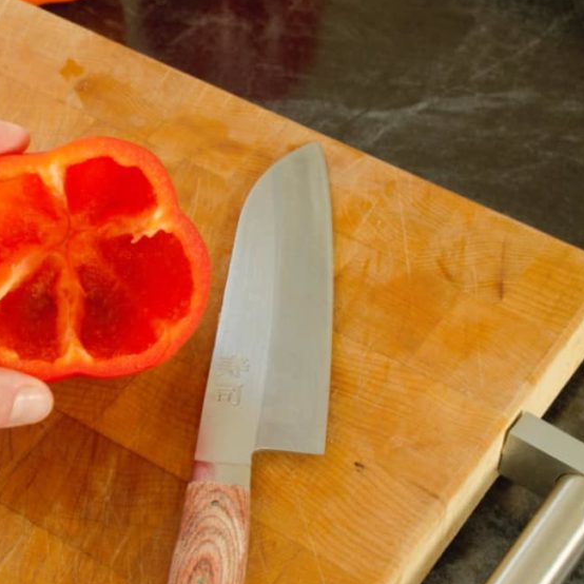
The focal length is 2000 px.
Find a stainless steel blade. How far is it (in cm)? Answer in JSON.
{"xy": [273, 320], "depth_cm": 64.7}
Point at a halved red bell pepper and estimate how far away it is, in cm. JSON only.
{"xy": [69, 260], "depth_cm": 65.4}
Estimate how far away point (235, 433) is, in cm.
62.4
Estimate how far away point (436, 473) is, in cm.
62.8
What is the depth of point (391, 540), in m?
0.617
